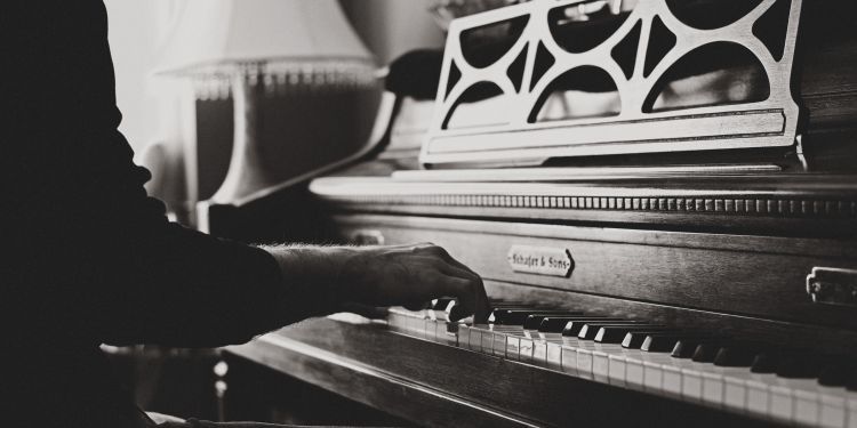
farther from camera: the piano nameplate at <541, 260> or the surface at <98, 186>? Answer: Looks like the piano nameplate at <541, 260>.
In this picture, how far from the camera is the surface at <582, 255> (meters)? Answer: 1.42 metres from the camera.
Depth reading at the surface at <242, 295> (meters)? Answer: Around 1.21 metres.
From the camera, how far is the surface at <840, 220> (meters)? Answer: Its depth is about 1.15 metres.
What's the straight distance from the piano nameplate at <541, 260> over to the surface at <242, 295> (meters)? Answer: Around 0.39 metres, point to point.
